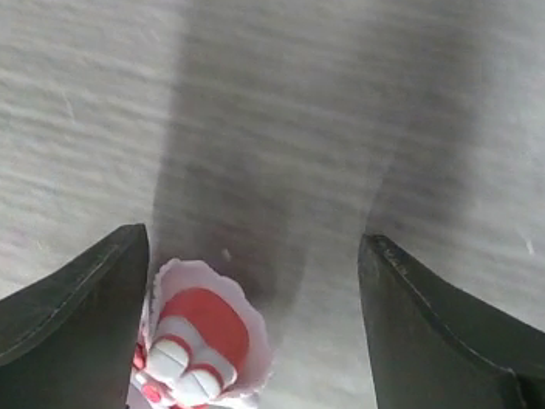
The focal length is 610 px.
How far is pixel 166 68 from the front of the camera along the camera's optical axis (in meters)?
0.147

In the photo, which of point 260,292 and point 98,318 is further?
point 260,292

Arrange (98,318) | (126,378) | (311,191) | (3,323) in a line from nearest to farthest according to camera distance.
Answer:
(3,323), (98,318), (126,378), (311,191)

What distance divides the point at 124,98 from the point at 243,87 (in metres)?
0.032

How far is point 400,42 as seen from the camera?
0.133 meters

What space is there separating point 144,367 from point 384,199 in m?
0.070

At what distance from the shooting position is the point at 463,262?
150 millimetres

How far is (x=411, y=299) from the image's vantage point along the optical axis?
0.327 ft

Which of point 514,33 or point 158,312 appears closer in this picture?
point 514,33

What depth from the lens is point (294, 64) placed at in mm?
140

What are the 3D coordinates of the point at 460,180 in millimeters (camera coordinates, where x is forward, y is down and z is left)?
(142, -6, -44)

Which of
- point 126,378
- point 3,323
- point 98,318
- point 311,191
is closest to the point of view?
point 3,323

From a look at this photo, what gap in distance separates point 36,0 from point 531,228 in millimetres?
132

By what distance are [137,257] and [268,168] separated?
0.127 ft

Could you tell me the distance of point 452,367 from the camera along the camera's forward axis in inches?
3.04

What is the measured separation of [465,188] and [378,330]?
4.2 cm

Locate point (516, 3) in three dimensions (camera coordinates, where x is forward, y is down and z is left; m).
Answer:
(0.126, -0.042, -0.051)

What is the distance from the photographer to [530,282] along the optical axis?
148mm

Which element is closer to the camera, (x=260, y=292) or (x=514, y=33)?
(x=514, y=33)

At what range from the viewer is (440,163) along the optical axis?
14.2cm

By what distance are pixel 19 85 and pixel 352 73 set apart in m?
0.087

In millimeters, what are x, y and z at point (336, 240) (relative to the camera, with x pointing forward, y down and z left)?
(155, 9, -16)

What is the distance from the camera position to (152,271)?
6.68 inches
